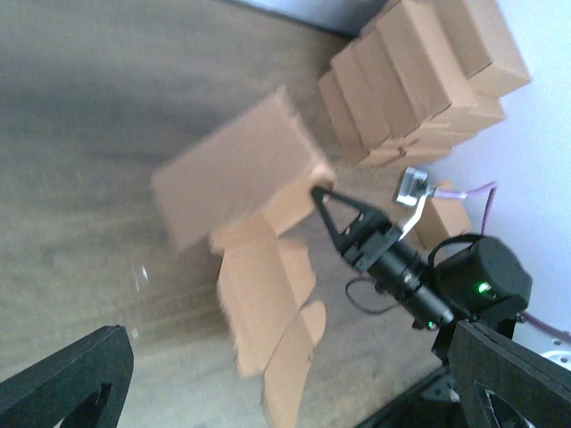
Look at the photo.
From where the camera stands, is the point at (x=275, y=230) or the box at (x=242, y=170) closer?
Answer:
box at (x=242, y=170)
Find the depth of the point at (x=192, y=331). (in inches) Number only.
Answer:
15.5
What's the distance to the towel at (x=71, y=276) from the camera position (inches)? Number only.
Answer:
can't see any towel
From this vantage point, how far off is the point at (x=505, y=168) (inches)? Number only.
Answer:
27.4
